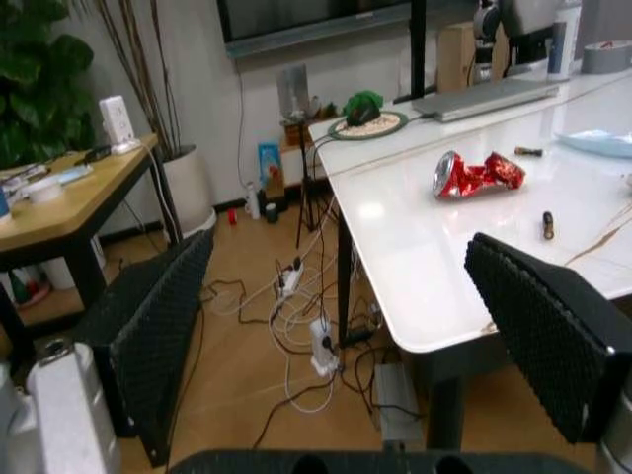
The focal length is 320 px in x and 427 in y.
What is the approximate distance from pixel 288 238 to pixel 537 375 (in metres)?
2.139

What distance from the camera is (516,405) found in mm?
1095

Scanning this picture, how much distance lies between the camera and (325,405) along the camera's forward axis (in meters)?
1.222

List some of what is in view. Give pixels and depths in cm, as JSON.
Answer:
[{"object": "crushed red wrapper", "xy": [478, 174], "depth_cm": 47.4}]

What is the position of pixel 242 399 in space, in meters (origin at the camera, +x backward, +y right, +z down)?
(-1.301, -0.291, 0.498)

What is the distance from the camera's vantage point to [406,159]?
2.031 ft

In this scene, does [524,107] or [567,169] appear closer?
[567,169]

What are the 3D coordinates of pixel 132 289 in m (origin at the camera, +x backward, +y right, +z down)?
(-0.094, -0.053, 0.012)

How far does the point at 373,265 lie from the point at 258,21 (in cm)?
223.1

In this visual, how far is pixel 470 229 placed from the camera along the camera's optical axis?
1.336ft

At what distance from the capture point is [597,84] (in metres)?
0.772

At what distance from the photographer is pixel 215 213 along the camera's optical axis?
2726 mm

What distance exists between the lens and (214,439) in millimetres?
1185

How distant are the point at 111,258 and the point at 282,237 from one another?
1.361 meters

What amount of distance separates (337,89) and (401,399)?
1.961 meters

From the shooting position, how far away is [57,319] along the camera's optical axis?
1.731 m

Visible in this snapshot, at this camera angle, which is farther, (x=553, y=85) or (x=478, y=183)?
(x=553, y=85)

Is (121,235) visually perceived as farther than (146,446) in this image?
Yes
